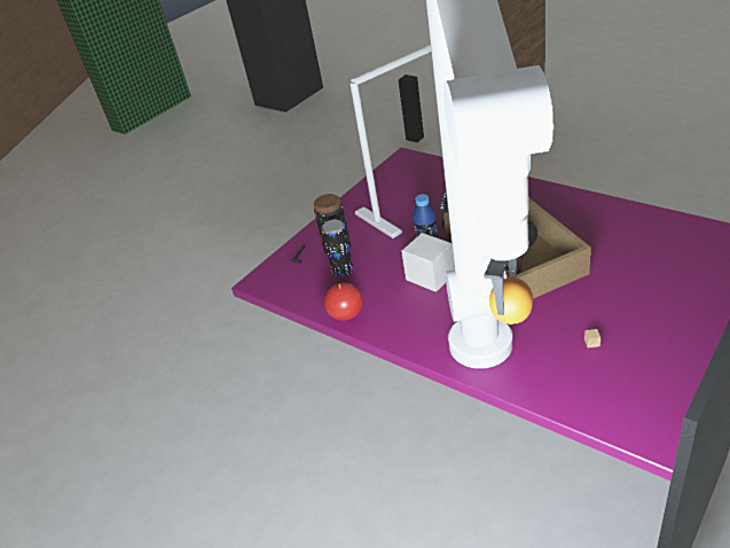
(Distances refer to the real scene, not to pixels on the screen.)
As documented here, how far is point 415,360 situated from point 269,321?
1.520m

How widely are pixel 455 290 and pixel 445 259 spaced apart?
281 millimetres

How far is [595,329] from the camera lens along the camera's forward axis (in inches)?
53.93

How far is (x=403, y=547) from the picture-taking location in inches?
78.66

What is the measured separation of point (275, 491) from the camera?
7.277ft

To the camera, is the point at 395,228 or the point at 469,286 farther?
the point at 395,228

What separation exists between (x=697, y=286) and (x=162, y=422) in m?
1.852

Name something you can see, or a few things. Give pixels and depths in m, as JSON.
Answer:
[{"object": "can", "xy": [337, 248], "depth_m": 1.607}, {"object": "box", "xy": [428, 261], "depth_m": 1.526}, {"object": "bottle", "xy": [424, 217], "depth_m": 1.625}]

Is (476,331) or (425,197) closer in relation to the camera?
(476,331)

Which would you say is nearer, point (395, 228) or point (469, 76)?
point (469, 76)

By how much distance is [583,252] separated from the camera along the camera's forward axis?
148.9cm

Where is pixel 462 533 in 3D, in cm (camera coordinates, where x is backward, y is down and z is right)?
(-200.0, 74.8, 28.1)

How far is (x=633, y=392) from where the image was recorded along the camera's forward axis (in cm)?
126.6

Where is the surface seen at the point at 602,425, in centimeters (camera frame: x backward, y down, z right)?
(-122.1, 26.9, 42.1)

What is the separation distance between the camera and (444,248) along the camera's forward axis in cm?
154.8

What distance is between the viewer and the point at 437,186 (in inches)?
75.15

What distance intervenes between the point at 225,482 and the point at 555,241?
1345 millimetres

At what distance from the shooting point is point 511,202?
2.717ft
